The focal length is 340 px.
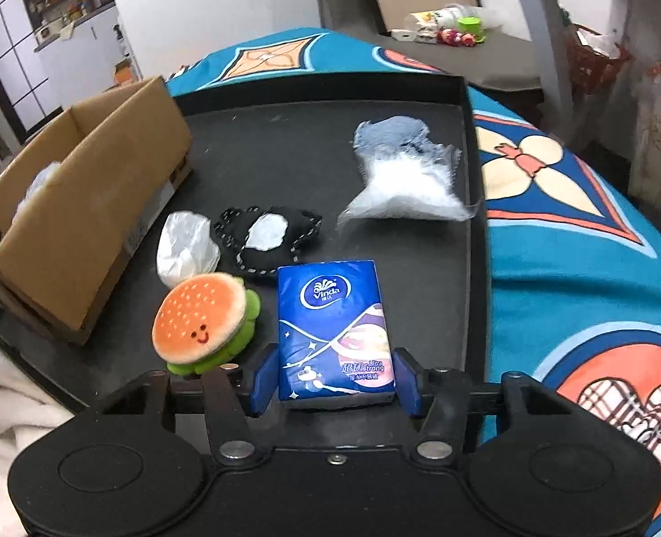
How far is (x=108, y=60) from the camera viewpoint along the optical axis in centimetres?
172.2

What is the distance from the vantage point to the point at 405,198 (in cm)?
18.7

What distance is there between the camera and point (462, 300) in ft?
0.568

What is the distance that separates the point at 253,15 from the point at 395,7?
1.011 m

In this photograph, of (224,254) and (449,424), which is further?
(224,254)

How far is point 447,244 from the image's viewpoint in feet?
0.641

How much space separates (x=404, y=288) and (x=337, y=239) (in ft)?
0.176

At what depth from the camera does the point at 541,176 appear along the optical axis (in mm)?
222

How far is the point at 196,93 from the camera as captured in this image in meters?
0.342

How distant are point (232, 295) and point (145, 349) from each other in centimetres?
7.5

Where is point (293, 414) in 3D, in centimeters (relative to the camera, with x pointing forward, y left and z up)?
(15.0, 1.8, -7.0)

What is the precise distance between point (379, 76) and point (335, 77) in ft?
0.143

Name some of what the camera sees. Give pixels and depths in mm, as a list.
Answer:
- blue patterned cloth (576,254): 174 mm
- blue tissue pack (332,317): 135 mm
- black tray (283,132): 296 mm
- burger plush (201,317): 154 mm

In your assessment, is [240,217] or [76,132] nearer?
[240,217]

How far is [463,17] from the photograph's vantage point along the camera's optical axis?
54.7cm

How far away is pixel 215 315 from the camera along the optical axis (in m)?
0.154

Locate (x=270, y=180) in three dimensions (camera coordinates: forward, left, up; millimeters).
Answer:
(255, 48, 69)

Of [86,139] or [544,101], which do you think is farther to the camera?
[544,101]
